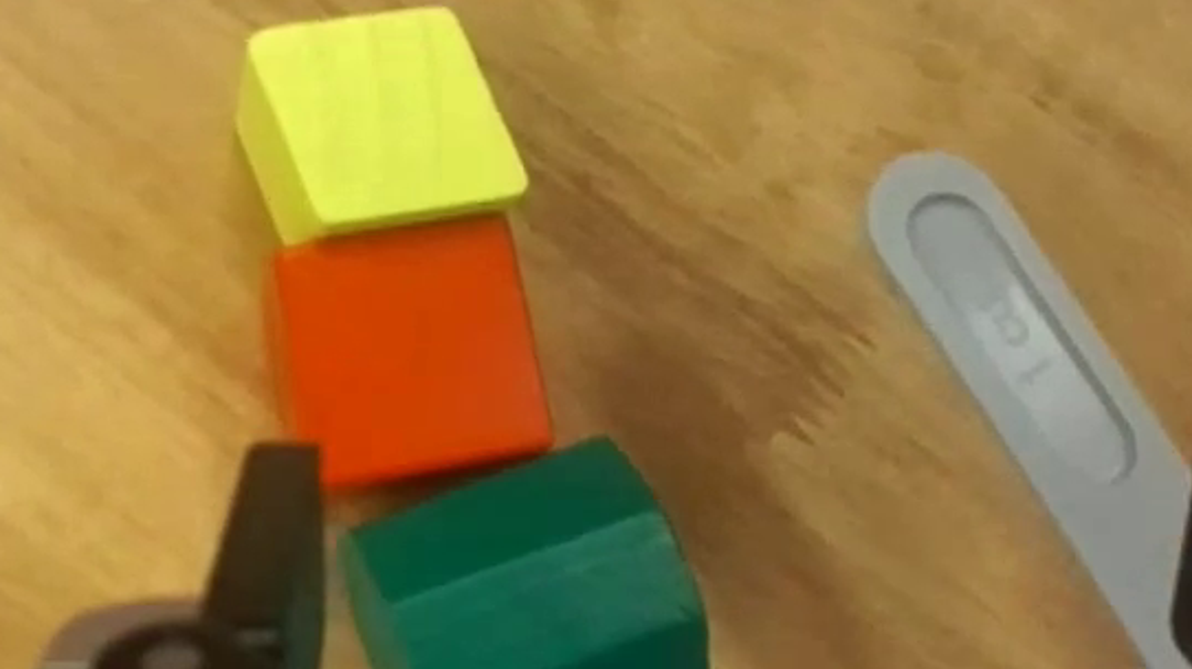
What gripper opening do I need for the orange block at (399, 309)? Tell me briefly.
About 34 millimetres, judging by the image.
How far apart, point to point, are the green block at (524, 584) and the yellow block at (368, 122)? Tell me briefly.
Roughly 63 millimetres in a straight line.
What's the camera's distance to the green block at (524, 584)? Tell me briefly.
About 199 millimetres.
